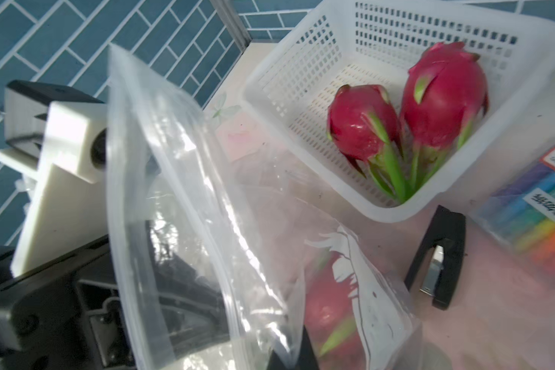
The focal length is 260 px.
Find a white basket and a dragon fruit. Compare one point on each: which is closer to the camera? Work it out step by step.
White basket: at (364, 35), depth: about 45.8 cm
Dragon fruit: at (364, 127), depth: about 32.2 cm
Comparison: 32.2 < 45.8
Answer: dragon fruit
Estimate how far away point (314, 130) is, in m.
0.467
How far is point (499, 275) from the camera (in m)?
0.275
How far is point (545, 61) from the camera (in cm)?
25.1
